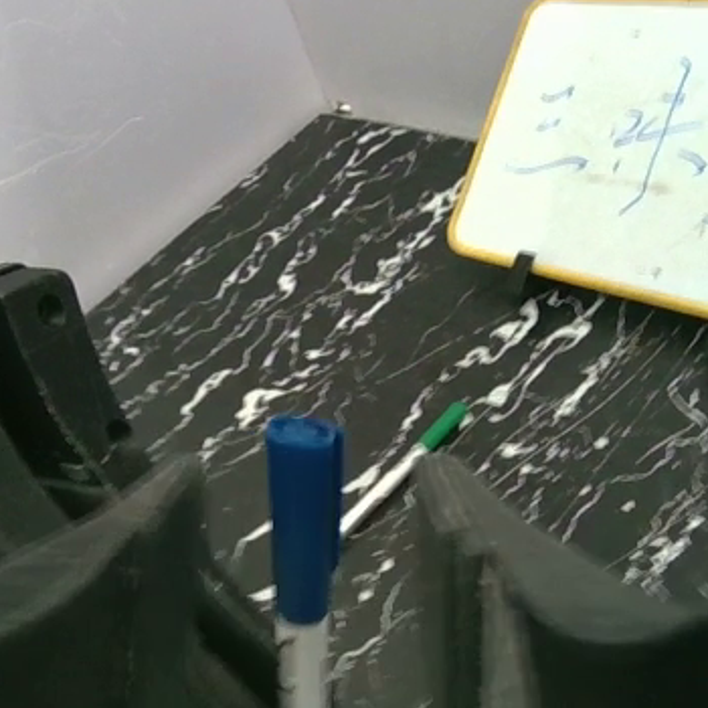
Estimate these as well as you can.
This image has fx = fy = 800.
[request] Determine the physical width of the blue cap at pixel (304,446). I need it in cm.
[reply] roughly 1.2 cm
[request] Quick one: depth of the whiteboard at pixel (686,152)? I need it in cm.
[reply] Around 52.8 cm.
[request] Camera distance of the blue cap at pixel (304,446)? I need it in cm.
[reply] The blue cap at pixel (304,446) sits about 13.4 cm away.
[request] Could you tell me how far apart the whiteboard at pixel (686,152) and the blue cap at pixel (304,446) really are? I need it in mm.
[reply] Approximately 484 mm.
